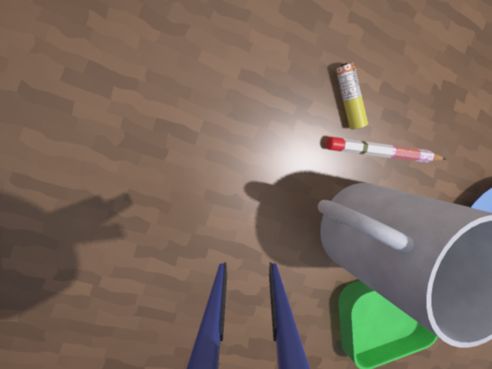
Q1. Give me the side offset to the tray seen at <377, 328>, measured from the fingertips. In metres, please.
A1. 0.126 metres to the right, approximately.

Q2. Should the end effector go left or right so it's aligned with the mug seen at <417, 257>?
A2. That's right.

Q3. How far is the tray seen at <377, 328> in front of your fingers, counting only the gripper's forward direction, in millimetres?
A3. Around 78 millimetres forward.

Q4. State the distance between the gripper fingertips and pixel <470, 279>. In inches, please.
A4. Something like 6.9 inches.

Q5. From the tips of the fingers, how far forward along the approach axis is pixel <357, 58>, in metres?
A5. That'd be 0.177 metres.

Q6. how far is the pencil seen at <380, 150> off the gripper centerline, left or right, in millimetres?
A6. That's 112 millimetres to the right.

